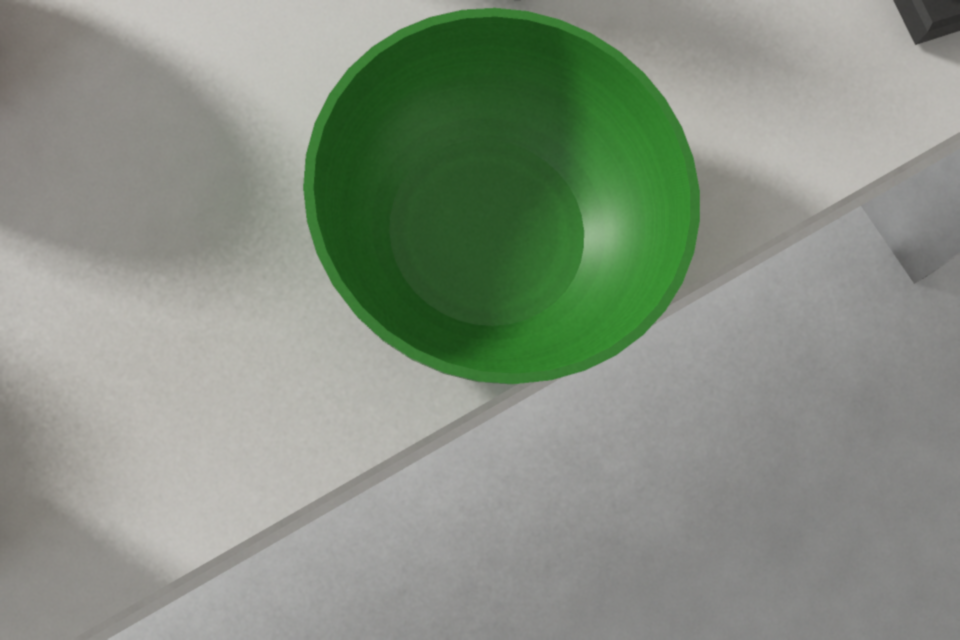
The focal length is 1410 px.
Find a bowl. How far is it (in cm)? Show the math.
Pixel: (501, 196)
Opposite edges: (304, 196), (699, 196)
Apparent span = 699 − 304 = 395 px
Physical span ≈ 11.7 cm
Distance from the camera = focal length × physical span / apparent span = 1410 × 11.7 / 395 = 41.8 cm
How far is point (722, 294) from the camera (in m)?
1.18
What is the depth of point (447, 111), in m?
0.45
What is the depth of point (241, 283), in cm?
43.8
